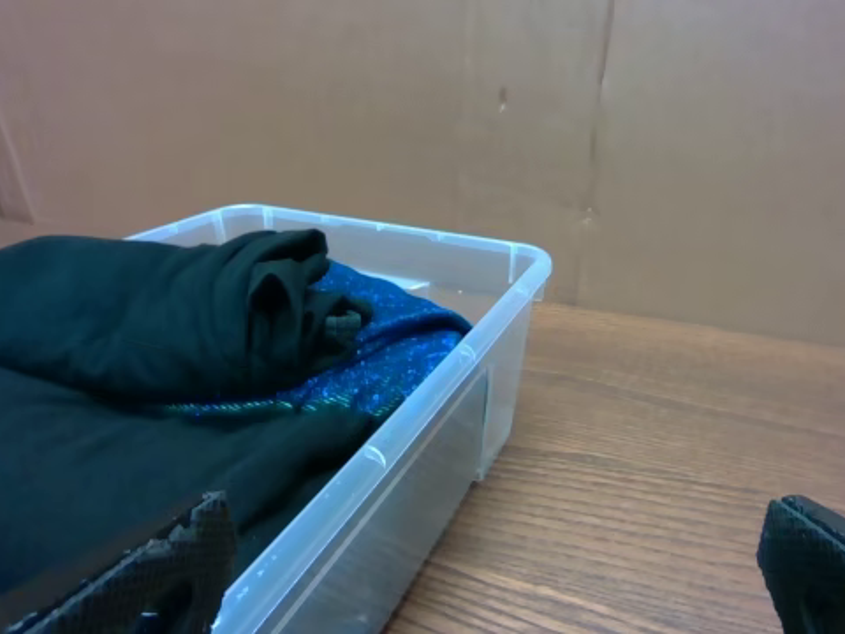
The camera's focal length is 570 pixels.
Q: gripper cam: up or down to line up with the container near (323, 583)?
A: down
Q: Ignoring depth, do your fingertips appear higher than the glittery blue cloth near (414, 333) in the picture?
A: no
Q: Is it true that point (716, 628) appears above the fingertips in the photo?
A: no
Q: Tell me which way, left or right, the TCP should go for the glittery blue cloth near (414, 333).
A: left
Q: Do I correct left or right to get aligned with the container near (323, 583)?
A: left
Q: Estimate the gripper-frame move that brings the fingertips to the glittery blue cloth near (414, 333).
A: left 4.7 cm; down 7.1 cm; forward 21.5 cm
